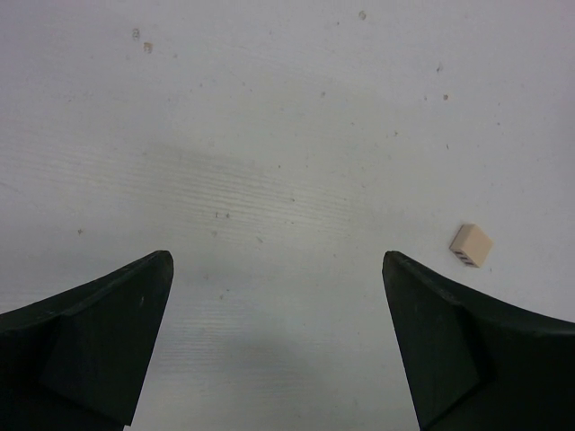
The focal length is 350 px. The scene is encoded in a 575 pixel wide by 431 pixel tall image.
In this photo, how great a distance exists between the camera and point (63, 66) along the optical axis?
0.222 metres

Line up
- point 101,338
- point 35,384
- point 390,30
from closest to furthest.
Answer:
point 35,384, point 101,338, point 390,30

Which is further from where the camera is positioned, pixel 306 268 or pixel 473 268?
pixel 473 268

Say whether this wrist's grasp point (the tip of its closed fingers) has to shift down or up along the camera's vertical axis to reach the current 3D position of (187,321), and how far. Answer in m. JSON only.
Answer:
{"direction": "down", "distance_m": 0.048}

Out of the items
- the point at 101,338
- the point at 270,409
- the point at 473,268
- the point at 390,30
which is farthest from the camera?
the point at 473,268

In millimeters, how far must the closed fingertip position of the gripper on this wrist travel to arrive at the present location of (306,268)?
132

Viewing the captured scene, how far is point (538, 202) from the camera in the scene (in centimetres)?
38.2

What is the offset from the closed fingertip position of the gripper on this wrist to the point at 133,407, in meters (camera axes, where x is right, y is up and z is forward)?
(-0.047, -0.041, -0.029)

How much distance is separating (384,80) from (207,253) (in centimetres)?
21.5

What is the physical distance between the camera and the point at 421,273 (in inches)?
4.25

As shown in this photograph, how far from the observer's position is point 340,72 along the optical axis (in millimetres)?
296

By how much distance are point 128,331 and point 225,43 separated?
0.726 feet

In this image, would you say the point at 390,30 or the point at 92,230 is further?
the point at 390,30

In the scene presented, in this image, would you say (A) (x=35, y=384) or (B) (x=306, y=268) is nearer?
(A) (x=35, y=384)

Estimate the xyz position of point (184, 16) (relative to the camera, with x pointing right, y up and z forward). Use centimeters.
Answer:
(-7.8, 14.6, 25.0)

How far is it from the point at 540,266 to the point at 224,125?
365 mm

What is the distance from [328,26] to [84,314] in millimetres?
286

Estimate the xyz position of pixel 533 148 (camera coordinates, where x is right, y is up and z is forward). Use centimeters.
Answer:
(26.5, 7.7, 38.2)

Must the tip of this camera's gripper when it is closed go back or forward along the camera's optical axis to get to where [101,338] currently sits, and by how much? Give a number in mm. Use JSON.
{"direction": "back", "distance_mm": 44}

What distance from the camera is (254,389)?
0.258 meters

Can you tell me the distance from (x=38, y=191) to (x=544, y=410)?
0.259m

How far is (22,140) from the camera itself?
0.213 metres

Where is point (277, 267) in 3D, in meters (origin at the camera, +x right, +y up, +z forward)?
(-0.012, -0.037, 0.269)

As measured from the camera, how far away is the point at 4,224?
208 millimetres

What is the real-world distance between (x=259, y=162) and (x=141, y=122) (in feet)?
0.283

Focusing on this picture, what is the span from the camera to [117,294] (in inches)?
4.54

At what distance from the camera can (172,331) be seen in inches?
9.46
